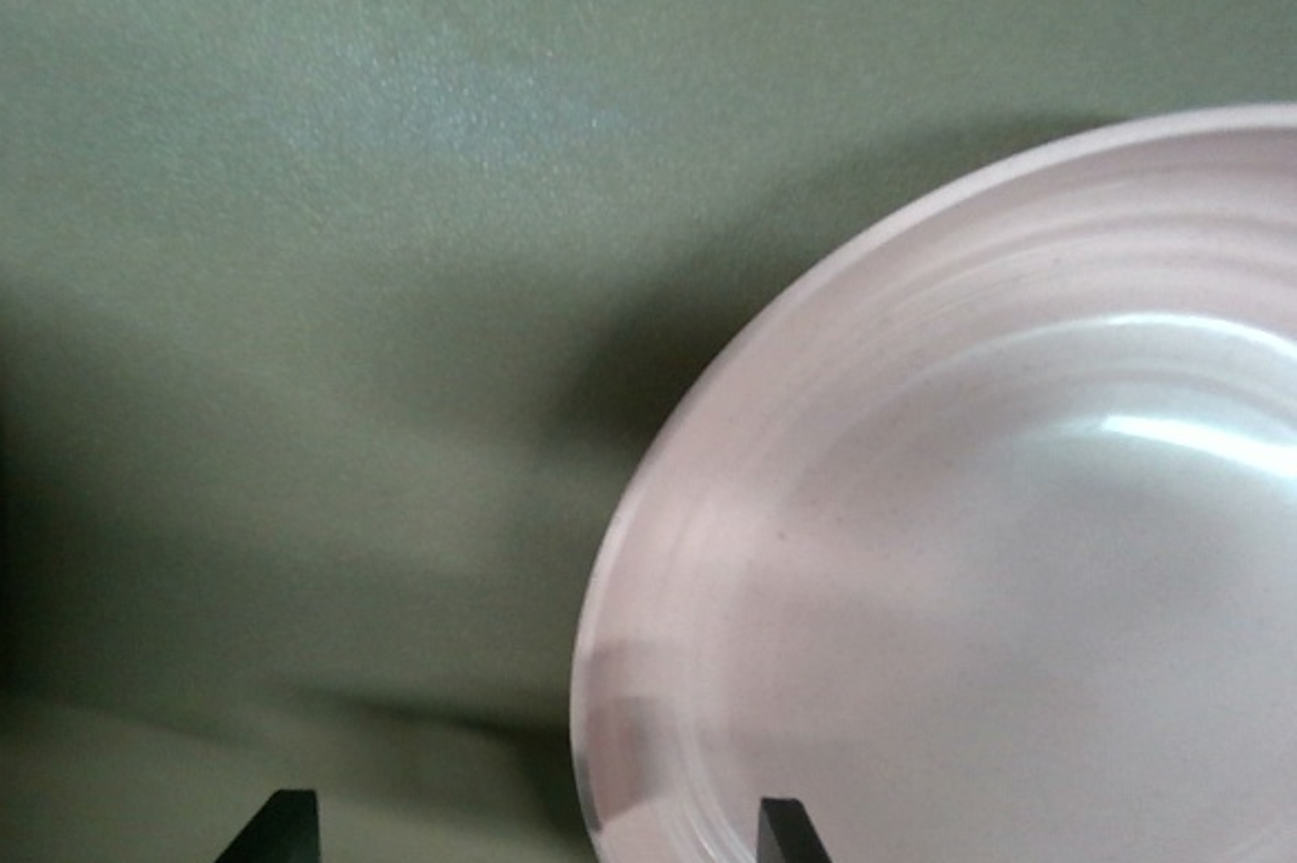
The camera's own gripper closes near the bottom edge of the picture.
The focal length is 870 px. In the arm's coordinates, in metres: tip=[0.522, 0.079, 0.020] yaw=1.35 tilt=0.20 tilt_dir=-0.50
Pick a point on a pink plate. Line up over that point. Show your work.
Pink plate: at (944, 579)
Spot straight below the gripper: (551, 780)
Error right in the picture ≈ 0.079 m
Error up in the picture ≈ 0.047 m
Picture right, in the arm's axes = (cos(yaw), sin(yaw)) = (cos(1.35), sin(1.35)) = (0.219, 0.976)
Picture up, in the arm's axes = (-sin(yaw), cos(yaw)) = (-0.976, 0.219)
Move = error right × picture right + error up × picture up = 0.079 × (0.219, 0.976) + 0.047 × (-0.976, 0.219) = (-0.029, 0.087) m
Goal = tip + move = (0.522, 0.079) + (-0.029, 0.087) = (0.493, 0.166) m
Length of the move = √((-0.029)² + 0.087²) = 0.092 m
Lined up already (within 0.02 m)? 0.092 ≥ 0.02, so no
